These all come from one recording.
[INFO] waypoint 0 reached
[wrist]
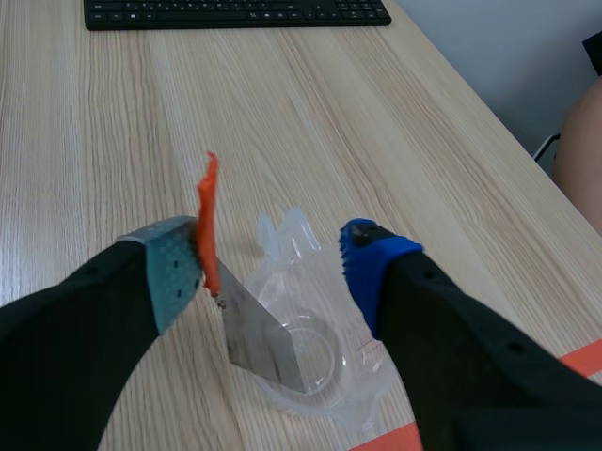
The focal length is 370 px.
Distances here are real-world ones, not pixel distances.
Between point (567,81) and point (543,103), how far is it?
Best guess: 54 mm.
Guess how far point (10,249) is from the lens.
Somewhere near 288 mm.
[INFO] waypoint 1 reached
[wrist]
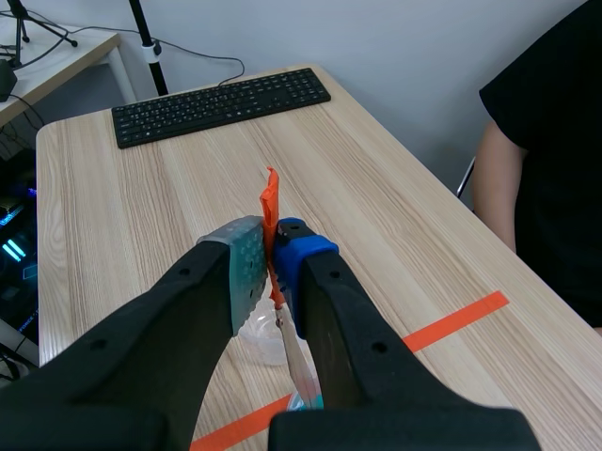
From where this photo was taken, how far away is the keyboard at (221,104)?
It's about 736 mm away.
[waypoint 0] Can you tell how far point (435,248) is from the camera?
349 mm or so.
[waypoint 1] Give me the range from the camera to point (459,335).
Depth: 442 mm.
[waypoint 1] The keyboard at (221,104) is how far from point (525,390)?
roughly 679 mm
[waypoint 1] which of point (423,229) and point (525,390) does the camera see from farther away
That's point (423,229).
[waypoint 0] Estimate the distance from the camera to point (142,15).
I'd say 465 mm.
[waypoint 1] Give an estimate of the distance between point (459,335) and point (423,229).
Approximately 166 mm.
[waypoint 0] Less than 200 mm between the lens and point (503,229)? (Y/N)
N
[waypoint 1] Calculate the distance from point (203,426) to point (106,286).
My estimate is 229 mm.
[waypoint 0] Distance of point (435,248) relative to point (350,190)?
The distance is about 99 mm.
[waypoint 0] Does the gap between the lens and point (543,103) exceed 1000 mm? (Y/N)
N
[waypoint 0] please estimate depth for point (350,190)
Roughly 374 mm.
